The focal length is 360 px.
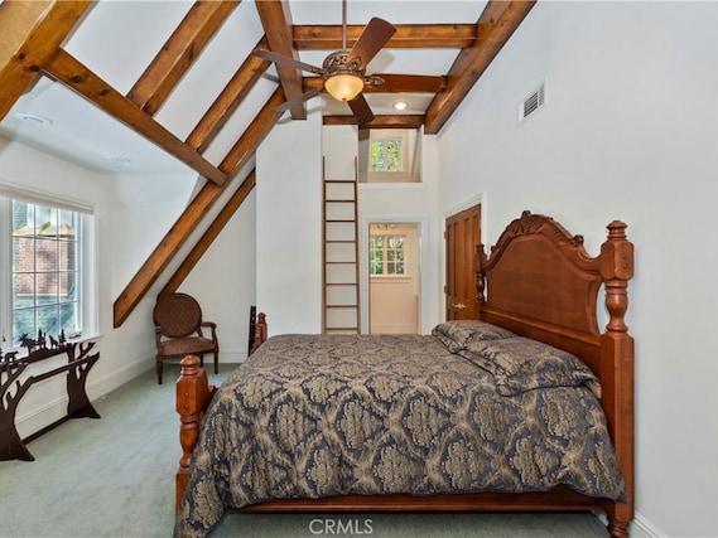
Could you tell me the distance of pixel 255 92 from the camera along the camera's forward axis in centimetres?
339

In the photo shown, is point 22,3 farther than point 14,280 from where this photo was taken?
No

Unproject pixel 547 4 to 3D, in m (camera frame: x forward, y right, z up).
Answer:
(2.48, 1.24, 1.76)

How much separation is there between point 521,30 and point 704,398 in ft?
8.73

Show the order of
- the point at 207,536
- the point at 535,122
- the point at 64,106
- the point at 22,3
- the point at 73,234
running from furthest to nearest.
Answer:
the point at 73,234 > the point at 535,122 > the point at 64,106 > the point at 207,536 > the point at 22,3

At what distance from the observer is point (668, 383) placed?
63.9 inches

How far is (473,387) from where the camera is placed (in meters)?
1.82

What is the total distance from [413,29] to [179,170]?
2.40 m

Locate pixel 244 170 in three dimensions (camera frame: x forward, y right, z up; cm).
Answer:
(453, -146, 124)

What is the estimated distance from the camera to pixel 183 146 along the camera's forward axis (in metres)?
2.86

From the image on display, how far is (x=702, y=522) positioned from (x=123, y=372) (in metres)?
4.77

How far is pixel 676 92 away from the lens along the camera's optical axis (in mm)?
1564

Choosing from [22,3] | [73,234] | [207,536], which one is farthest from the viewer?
[73,234]

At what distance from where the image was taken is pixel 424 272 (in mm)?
4844

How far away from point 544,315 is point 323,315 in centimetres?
260

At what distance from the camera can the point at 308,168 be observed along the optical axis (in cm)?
414

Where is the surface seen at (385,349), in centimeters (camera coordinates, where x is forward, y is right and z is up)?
(253, 18, -56)

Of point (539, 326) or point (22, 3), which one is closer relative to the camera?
point (22, 3)

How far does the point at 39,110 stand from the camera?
215 cm

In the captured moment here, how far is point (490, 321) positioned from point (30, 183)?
153 inches

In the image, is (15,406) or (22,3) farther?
(15,406)

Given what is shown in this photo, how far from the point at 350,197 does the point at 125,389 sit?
3498 mm

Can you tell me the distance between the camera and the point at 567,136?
2261 millimetres
